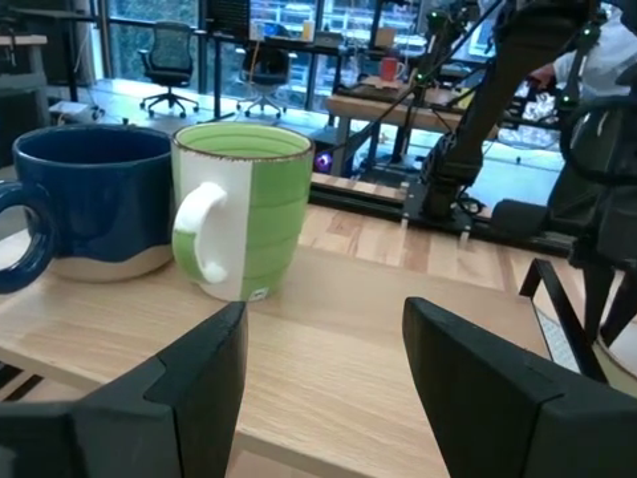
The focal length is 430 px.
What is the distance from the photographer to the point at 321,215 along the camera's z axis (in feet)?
2.667

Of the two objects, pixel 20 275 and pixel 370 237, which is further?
pixel 370 237

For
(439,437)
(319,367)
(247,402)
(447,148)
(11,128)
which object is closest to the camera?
(439,437)

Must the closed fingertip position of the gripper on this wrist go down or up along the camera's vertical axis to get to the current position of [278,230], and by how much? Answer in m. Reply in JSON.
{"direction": "up", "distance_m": 0.025}

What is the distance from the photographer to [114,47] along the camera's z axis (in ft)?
12.831

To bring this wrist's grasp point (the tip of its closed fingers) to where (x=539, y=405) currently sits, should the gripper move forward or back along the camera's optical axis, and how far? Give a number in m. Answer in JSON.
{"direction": "back", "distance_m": 0.050}

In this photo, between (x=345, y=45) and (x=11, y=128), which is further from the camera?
(x=345, y=45)

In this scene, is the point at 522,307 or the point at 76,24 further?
the point at 76,24

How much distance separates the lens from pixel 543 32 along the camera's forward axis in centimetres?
53.1

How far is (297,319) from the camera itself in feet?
0.948

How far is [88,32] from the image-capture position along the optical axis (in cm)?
355.1

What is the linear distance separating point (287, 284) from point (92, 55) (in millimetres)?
4213

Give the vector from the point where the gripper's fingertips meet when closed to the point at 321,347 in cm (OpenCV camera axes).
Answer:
(0.0, 4.7, 15.7)

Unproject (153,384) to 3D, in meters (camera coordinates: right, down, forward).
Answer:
(-0.025, 0.022, 0.062)

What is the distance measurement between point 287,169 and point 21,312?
0.186 meters

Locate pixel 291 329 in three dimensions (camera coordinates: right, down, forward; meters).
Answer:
(-0.018, 0.059, 0.278)

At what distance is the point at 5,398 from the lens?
0.356 metres

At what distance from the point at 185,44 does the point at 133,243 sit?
403.8cm

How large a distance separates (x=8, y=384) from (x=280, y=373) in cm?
29.2

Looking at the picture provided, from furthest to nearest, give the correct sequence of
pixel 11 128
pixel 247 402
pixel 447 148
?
pixel 11 128
pixel 447 148
pixel 247 402

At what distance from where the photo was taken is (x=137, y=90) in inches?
159.86

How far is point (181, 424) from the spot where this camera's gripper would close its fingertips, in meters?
0.056

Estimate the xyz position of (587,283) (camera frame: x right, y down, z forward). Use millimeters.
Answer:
(207, 35, 349)

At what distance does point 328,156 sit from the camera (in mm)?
2450

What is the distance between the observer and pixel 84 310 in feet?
0.857

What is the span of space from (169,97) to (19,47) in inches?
55.24

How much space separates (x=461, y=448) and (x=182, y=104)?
433.9 centimetres
